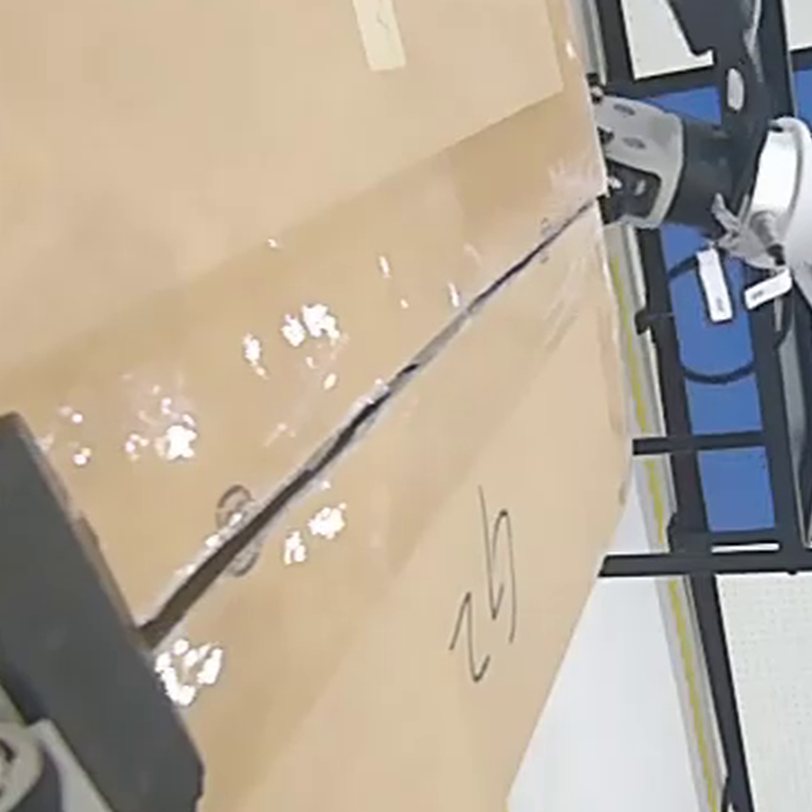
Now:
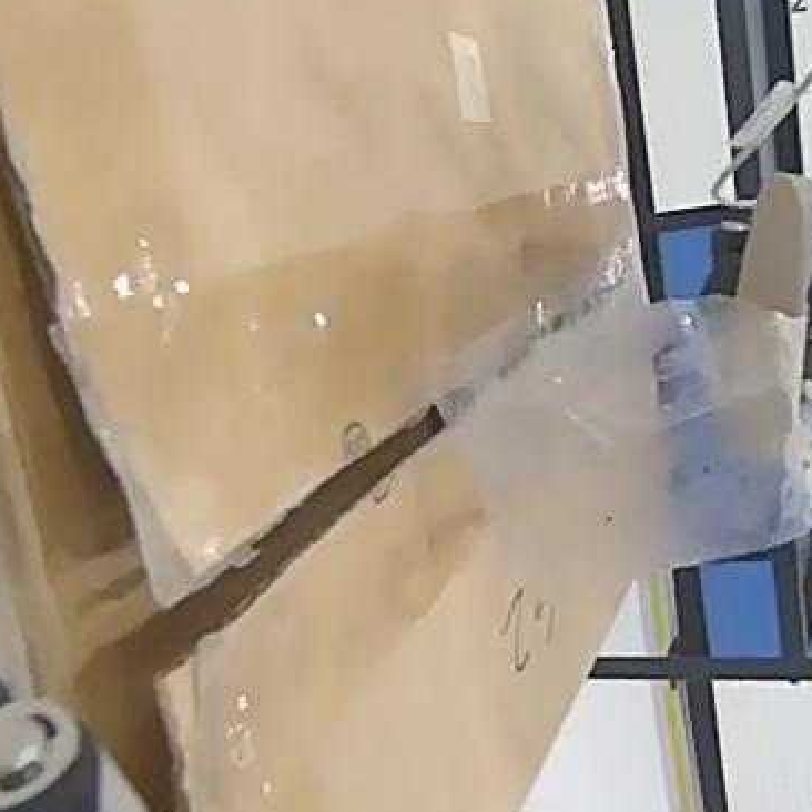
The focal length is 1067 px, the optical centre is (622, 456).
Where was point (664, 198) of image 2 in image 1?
[644, 62]
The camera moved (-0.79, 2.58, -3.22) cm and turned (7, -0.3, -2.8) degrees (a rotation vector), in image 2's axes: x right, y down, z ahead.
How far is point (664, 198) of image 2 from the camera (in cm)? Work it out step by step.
In image 1: (644, 62)
Lens distortion: small
Corrected for the turn = (644, 62) rotated by (-7, 0.3, 2.8) degrees = (664, 206)
Parallax in y = 206 - 198 = 8 px, too small to triangulate
Depth by eye ≈ 323.6 cm
